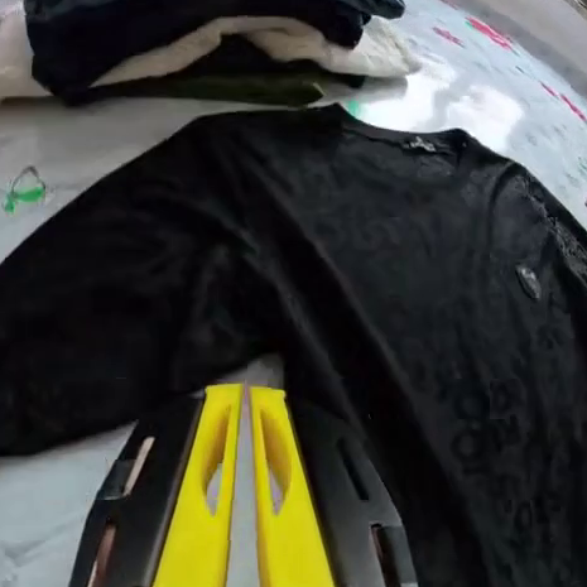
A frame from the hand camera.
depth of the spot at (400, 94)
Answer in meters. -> Close to 0.500 meters.
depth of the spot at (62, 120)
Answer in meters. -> Close to 0.307 meters.
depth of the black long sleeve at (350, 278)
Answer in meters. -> Close to 0.291 meters.
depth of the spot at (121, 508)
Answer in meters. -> Close to 0.063 meters.
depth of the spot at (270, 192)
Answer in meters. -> Close to 0.300 meters.
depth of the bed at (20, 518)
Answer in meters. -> Close to 0.146 meters.
